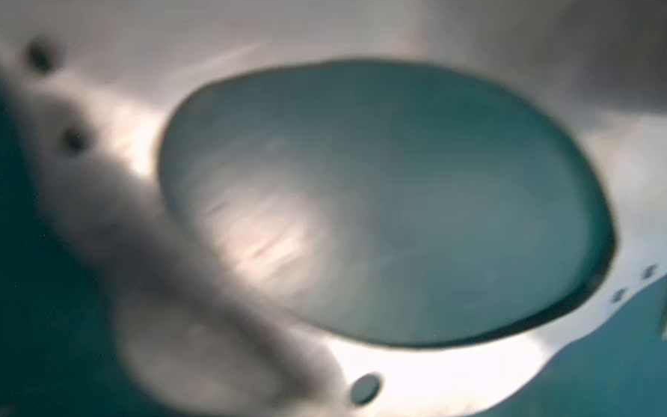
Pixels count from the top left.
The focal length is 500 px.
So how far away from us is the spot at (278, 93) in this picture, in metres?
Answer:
0.071
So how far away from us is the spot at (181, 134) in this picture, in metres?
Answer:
0.066
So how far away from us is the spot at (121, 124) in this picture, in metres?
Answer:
0.061
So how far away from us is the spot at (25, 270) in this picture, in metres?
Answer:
0.062
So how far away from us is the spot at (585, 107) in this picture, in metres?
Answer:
0.105
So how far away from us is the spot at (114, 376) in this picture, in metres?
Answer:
0.074
